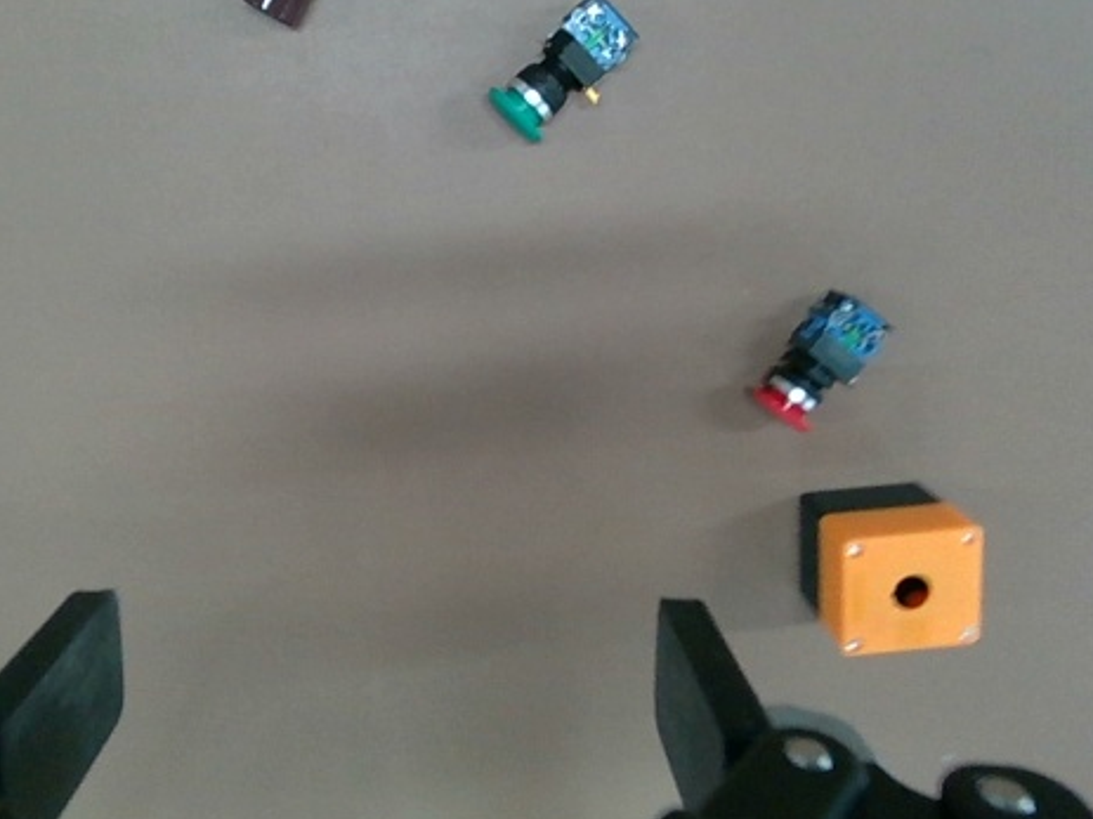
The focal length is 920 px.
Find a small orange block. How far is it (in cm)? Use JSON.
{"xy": [893, 569], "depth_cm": 49.8}
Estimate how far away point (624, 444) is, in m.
0.545
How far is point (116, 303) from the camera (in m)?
0.521
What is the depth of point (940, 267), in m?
0.528
